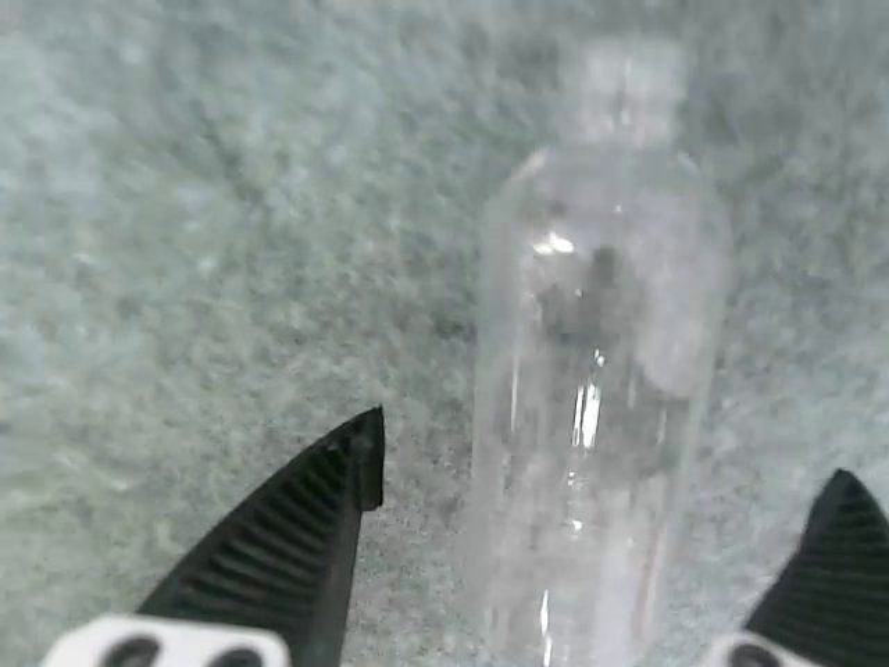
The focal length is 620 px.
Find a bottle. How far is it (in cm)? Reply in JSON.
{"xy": [606, 253], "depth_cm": 13.2}
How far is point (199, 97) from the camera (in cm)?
12.0
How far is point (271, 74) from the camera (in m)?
0.119
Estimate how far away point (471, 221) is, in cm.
12.9
